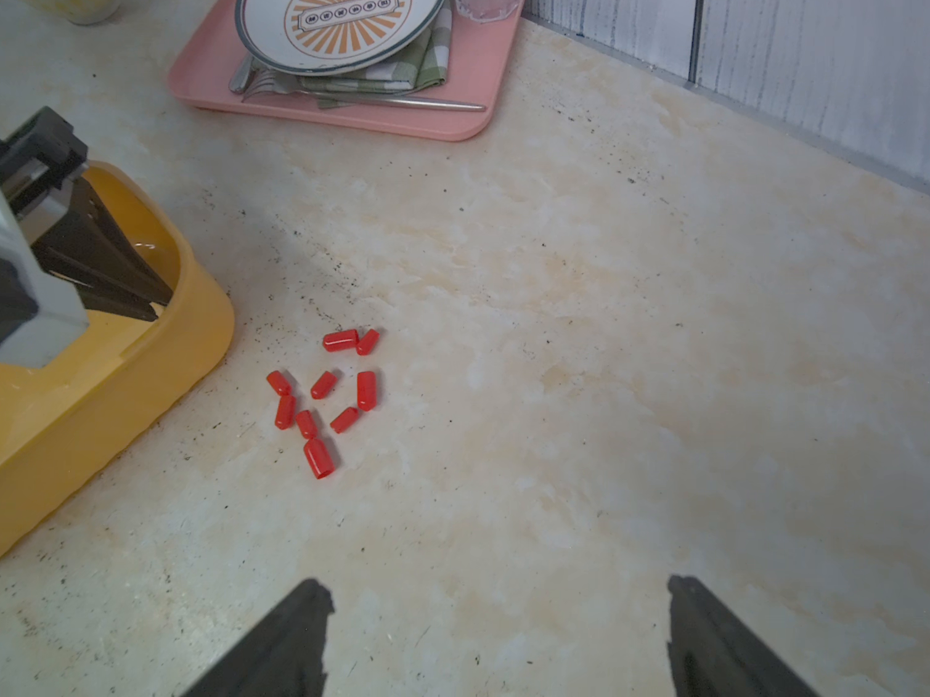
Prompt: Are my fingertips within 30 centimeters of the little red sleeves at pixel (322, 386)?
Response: yes

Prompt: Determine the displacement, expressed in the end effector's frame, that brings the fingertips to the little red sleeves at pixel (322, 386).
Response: 12.0 centimeters left, 5.6 centimeters down and 17.0 centimeters forward

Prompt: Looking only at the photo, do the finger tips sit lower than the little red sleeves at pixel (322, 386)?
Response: yes

